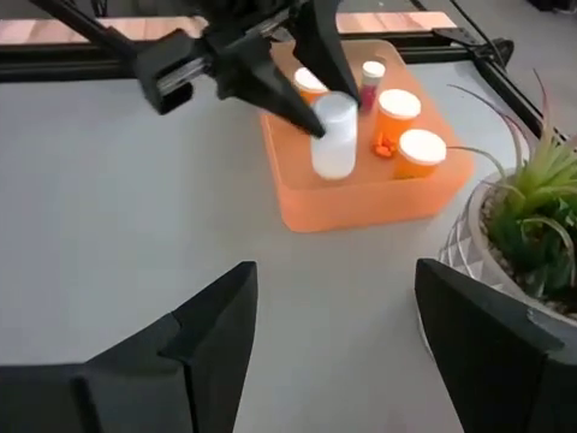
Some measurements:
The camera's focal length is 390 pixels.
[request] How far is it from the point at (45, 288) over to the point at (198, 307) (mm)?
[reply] 319 millimeters
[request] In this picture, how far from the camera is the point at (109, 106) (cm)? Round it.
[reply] 49 centimeters
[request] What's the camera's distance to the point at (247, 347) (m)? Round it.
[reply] 0.09 meters
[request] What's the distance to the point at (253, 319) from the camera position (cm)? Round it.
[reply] 10 centimeters
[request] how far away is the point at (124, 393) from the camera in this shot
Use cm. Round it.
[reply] 4 centimeters
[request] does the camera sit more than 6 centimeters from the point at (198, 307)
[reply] Yes
